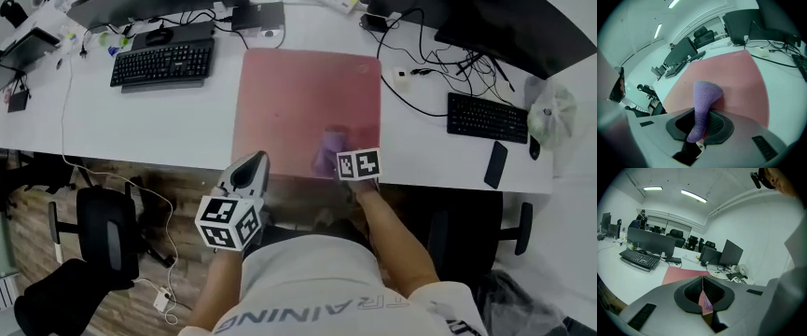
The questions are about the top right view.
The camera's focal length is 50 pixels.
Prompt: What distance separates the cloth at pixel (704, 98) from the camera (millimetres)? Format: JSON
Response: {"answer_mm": 84}

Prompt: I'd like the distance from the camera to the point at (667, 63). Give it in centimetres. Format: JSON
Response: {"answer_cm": 89.2}

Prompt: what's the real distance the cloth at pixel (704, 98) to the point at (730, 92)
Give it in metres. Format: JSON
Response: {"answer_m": 0.077}

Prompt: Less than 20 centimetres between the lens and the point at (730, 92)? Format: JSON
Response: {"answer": true}

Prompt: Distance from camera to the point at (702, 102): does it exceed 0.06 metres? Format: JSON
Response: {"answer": true}

